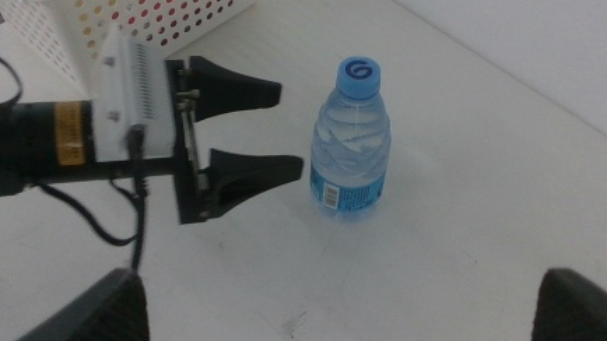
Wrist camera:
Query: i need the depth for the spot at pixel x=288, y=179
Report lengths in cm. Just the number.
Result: 46.2
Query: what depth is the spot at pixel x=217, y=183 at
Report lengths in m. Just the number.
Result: 0.414
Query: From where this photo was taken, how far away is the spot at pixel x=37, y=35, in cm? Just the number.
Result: 61.2
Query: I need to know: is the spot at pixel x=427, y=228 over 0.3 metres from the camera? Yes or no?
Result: yes
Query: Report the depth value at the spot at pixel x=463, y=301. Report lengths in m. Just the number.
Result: 0.532
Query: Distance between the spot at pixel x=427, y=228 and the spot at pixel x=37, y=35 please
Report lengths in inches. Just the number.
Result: 16.3
